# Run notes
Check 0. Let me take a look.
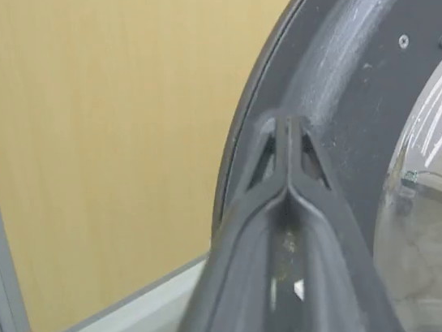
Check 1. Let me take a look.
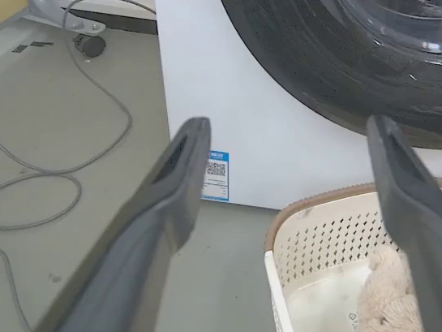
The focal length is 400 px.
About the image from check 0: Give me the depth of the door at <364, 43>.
20.4 cm.
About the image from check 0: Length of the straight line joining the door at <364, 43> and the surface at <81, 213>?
66.9 cm.
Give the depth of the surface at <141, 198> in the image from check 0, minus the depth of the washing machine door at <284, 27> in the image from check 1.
45.3 cm.
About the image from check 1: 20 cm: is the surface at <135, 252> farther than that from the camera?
No.
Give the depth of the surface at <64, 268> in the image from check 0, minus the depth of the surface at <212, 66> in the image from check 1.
30.7 cm.
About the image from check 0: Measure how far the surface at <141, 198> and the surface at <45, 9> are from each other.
38.5 cm.
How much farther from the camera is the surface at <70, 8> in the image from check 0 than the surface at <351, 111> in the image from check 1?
20.7 cm.
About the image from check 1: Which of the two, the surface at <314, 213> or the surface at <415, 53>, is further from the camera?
The surface at <314, 213>.
